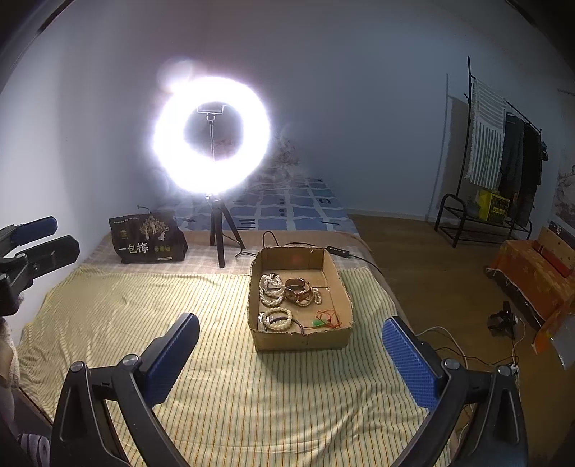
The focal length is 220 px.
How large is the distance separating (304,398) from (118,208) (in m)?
0.982

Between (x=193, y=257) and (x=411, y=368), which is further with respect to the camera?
(x=193, y=257)

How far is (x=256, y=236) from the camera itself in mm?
732

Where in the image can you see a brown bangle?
(296, 289)

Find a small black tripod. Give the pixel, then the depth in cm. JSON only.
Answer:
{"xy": [212, 136], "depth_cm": 45.9}

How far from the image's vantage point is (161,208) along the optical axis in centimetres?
103.8

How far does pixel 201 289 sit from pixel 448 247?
1.781 meters

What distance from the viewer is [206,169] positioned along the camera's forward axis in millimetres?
496

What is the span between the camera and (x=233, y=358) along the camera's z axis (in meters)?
0.334

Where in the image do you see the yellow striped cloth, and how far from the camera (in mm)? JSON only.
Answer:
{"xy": [223, 377], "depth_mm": 300}

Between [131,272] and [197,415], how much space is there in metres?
0.458

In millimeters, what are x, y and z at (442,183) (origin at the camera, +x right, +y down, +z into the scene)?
(1522, -657, 1738)

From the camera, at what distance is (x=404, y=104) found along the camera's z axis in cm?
140.1

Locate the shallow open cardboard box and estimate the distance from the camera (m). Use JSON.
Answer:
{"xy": [302, 340], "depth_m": 0.324}

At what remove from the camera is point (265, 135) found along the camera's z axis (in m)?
0.463

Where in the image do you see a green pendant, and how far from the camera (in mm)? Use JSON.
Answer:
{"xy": [321, 321], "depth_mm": 398}

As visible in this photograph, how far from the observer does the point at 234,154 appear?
482 mm

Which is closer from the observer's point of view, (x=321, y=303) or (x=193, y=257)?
(x=321, y=303)

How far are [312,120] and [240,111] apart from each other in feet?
4.380

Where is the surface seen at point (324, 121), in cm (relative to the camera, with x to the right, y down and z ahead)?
(28.4, -101.7, 152.6)

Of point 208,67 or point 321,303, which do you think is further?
point 208,67

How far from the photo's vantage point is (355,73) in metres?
1.297
